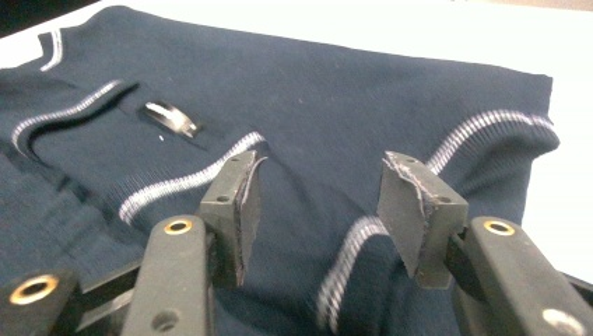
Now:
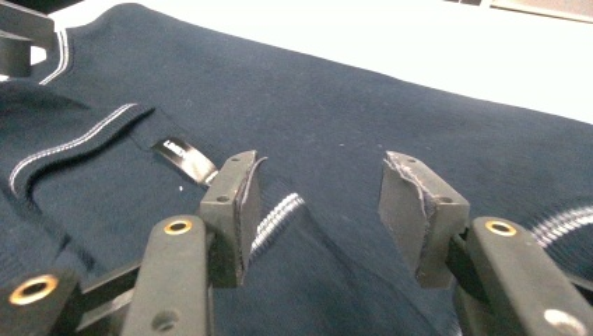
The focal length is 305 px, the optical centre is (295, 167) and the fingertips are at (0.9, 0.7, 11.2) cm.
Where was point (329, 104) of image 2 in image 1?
[290, 71]
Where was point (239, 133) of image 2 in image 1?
[213, 98]
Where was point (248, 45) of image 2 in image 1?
[222, 32]
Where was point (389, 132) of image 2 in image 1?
[341, 88]
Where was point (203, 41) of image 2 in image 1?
[183, 32]
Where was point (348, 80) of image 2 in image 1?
[307, 52]
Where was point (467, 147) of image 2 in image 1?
[403, 92]
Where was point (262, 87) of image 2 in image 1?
[233, 63]
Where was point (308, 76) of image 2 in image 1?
[272, 51]
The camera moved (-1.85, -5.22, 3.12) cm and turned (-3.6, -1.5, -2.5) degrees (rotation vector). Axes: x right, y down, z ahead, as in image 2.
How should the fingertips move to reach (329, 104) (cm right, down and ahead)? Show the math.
Match in image 1: (290, 71)
Lens distortion: small
Corrected for the turn = (290, 71) rotated by (3.6, 1.5, 2.5) degrees = (303, 50)
Disparity in y = 50 − 104 = -54 px
Pixels from centre = 50 − 167 = -117 px
Depth = (focal length × move down − pixels from centre × move ahead) / disparity = (305 × (-5.22) − (-117) × 3.12) / (-54) = (-1592.1 − (-365.04)) / (-54) = -1227.06 / (-54) = 22.7 cm
Right of the camera = (x − centre x) × depth / focal length = (329 − 295) × 22.7 / 305 = 2.5 cm
Down from the camera = (y − centre y) × depth / focal length = (104 − 167) × 22.7 / 305 = -4.7 cm
Offset = (right, down, depth) − fingertips = (2.5, -4.7, 22.7) − (0.9, 0.7, 11.2) = (1.6, -5.4, 11.5) cm
If I closed now, would that point be between the fingertips? no
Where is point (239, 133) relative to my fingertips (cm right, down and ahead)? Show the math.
Match in image 1: (213, 98)
Lens distortion: small
Corrected for the turn = (213, 98) rotated by (3.6, 1.5, 2.5) degrees = (224, 75)
Disparity in y = 75 − 133 = -58 px
Pixels from centre = 75 − 167 = -92 px
Depth = (focal length × move down − pixels from centre × move ahead) / disparity = (305 × (-5.22) − (-92) × 3.12) / (-58) = (-1592.1 − (-287.04)) / (-58) = -1305.06 / (-58) = 22.5 cm
Right of the camera = (x − centre x) × depth / focal length = (239 − 295) × 22.5 / 305 = -4.1 cm
Down from the camera = (y − centre y) × depth / focal length = (133 − 167) × 22.5 / 305 = -2.5 cm
Offset = (right, down, depth) − fingertips = (-4.1, -2.5, 22.5) − (0.9, 0.7, 11.2) = (-5.0, -3.2, 11.3) cm
If I closed now, would that point be between the fingertips? no
